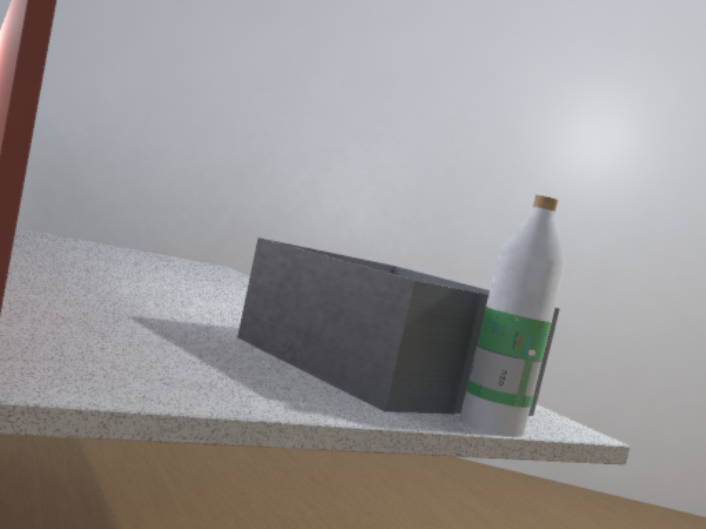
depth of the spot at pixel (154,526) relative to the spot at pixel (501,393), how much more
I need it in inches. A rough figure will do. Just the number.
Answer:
48
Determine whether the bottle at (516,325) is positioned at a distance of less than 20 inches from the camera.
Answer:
no
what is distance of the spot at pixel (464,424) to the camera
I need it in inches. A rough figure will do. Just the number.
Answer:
37
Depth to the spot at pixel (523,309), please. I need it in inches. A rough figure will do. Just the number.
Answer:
36
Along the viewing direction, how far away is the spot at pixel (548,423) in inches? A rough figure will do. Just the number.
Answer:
42
